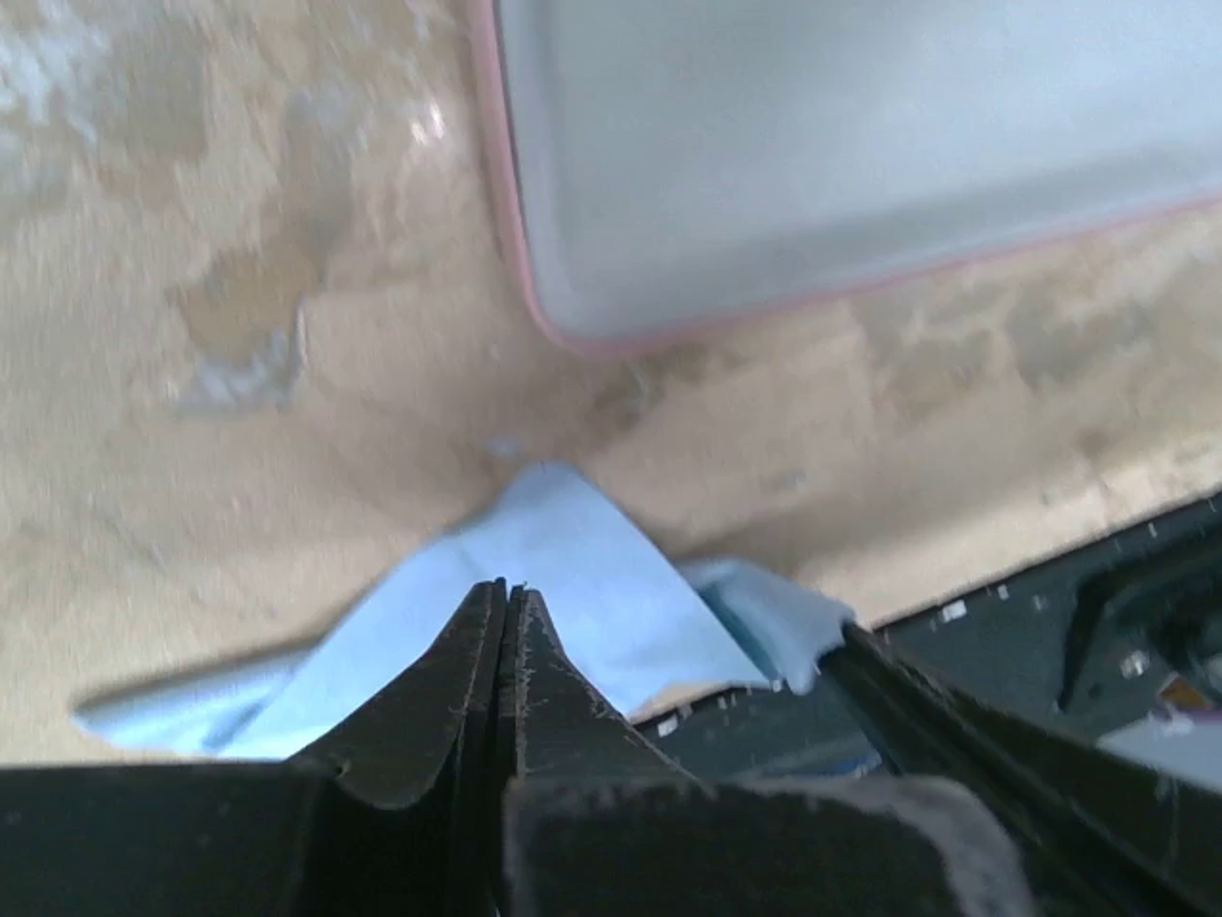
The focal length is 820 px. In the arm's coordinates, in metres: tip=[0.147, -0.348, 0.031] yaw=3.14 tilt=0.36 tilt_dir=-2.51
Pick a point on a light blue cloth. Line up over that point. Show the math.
Light blue cloth: at (552, 539)
Where the gripper would land: (480, 527)
Error right in the picture ≈ 0.014 m
Error up in the picture ≈ -0.005 m
Picture right, in the arm's axes = (cos(yaw), sin(yaw)) = (cos(3.14), sin(3.14)) = (-1.000, 0.002)
Picture up, in the arm's axes = (-sin(yaw), cos(yaw)) = (-0.002, -1.000)
Move = error right * picture right + error up * picture up = 0.014 * (-1.000, 0.002) + (-0.005) * (-0.002, -1.000) = (-0.014, 0.005) m
Target = tip + move = (0.147, -0.348) + (-0.014, 0.005) = (0.133, -0.343) m
Length of the move = sqrt((-0.014)^2 + 0.005^2) = 0.015 m
Lined up to begin with (within 0.02 m)? 0.015 < 0.02, so yes
